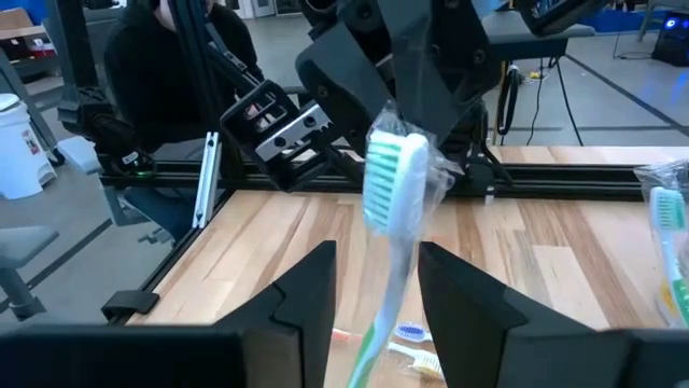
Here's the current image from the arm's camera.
Of the wrapped green toothbrush at (390,189) and the spot at (505,203), the one sitting further away is the spot at (505,203).
The segment joining the spot at (325,67) and the wrapped green toothbrush at (390,189) has a length of 7 centimeters.
Between the spot at (505,203) and the spot at (57,249), the distance is 223 centimeters.
A string stretched from the spot at (673,78) to the spot at (34,59) would measure 606 centimeters.
Seen from the camera, the spot at (34,59) lies at a depth of 326 centimeters.
